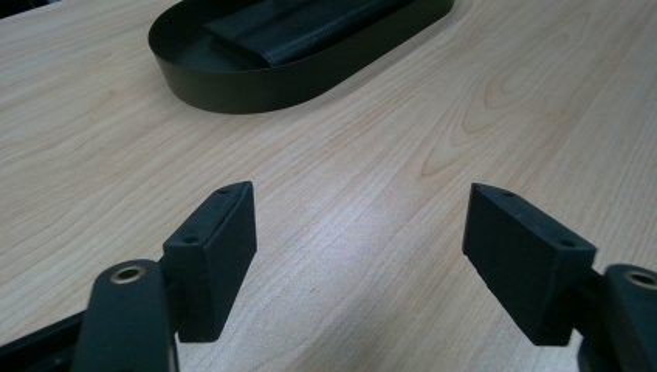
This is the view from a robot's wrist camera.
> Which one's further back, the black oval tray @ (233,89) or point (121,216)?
the black oval tray @ (233,89)
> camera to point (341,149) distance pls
~19.5 cm
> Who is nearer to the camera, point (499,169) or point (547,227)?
point (547,227)
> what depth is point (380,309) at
~13.4 cm
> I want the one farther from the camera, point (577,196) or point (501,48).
point (501,48)
